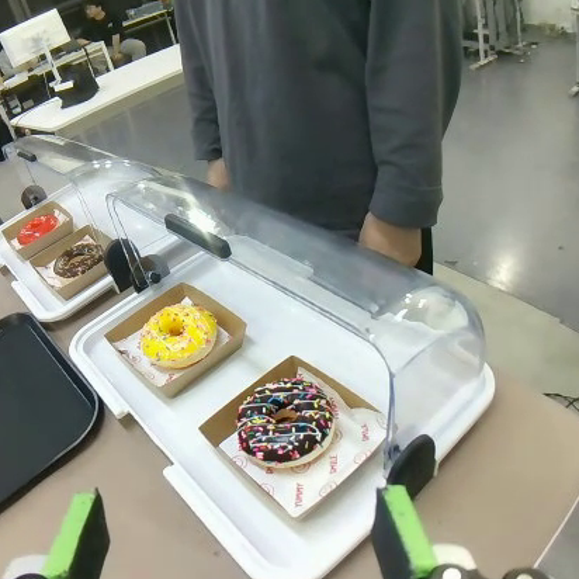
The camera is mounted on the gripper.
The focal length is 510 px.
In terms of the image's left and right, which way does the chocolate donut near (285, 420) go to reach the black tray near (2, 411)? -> Left
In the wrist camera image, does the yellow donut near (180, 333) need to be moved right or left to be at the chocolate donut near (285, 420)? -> Right
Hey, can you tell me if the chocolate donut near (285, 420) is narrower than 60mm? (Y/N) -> N
